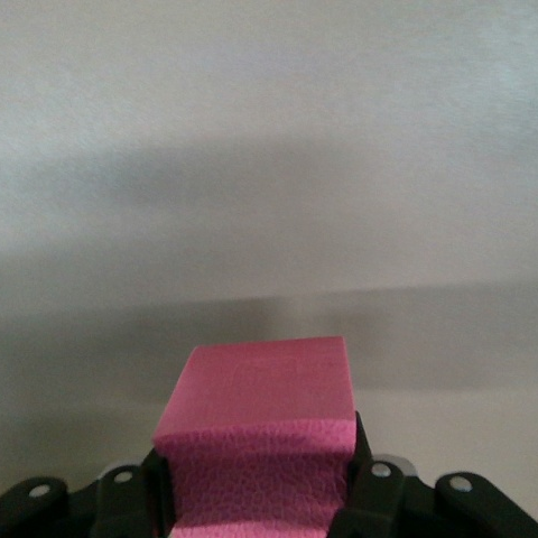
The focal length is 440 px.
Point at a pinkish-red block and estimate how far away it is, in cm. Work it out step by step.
Pixel: (254, 436)
Endpoints: (156, 449), (354, 434)
Apparent span = sqrt((354 - 156)^2 + (449 - 434)^2) = 199 px
True span: about 5.5 cm
Distance from the camera = focal length * true span / apparent span = 440 * 5.5 / 199 = 12.2 cm
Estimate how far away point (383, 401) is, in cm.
25.8
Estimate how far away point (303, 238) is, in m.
0.233
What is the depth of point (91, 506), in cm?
10.8
